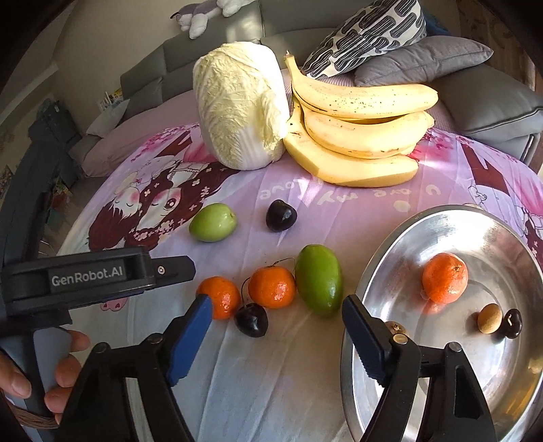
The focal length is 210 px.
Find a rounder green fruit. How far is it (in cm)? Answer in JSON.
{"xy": [211, 222], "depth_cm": 20.1}
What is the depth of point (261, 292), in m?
0.15
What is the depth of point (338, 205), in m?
0.21
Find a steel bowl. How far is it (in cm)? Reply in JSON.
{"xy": [407, 260], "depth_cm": 15.1}
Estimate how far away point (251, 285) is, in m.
0.16
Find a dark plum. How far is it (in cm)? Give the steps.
Pixel: (280, 215)
Edge pixels: (271, 231), (288, 204)
Size in the image = sqrt((288 - 271)^2 + (231 - 204)^2) = 32 px
True size: about 3.1 cm
Depth = focal length * true size / size in the image = 210 * 3.1 / 32 = 20.3 cm
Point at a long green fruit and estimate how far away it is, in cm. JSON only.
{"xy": [319, 279], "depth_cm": 14.2}
